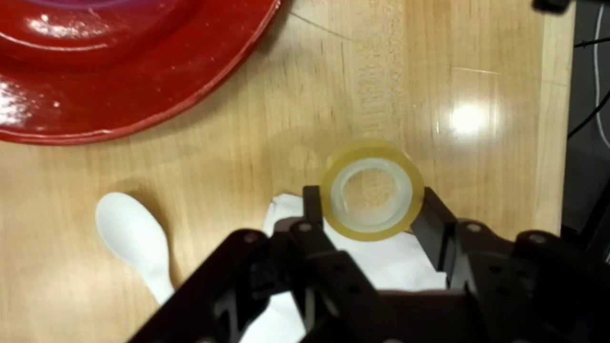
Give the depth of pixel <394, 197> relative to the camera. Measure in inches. approximately 6.7 inches
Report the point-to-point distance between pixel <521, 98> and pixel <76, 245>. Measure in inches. approximately 11.0 inches
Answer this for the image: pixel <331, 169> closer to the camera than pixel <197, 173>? yes
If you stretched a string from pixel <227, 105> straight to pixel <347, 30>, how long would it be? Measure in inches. approximately 3.1 inches
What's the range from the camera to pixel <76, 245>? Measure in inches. approximately 8.3 inches
